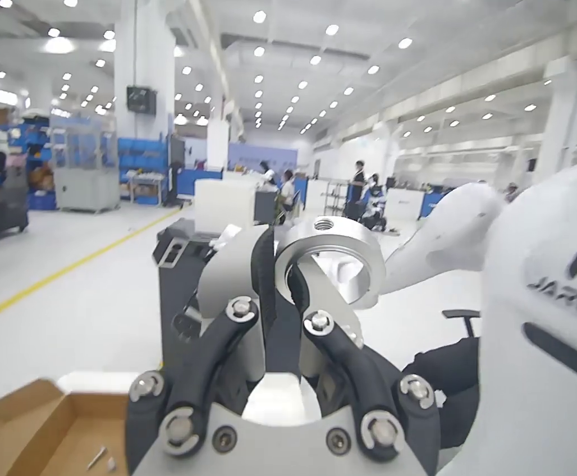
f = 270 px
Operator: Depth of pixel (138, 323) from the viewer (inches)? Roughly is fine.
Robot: ~81 in
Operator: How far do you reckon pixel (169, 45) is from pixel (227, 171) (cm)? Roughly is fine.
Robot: ~291 cm
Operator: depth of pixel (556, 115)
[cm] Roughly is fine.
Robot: ~479 cm
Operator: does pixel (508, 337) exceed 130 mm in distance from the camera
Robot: yes
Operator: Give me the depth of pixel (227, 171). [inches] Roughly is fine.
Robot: ~267 in
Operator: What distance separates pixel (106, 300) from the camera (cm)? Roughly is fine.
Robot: ~229 cm
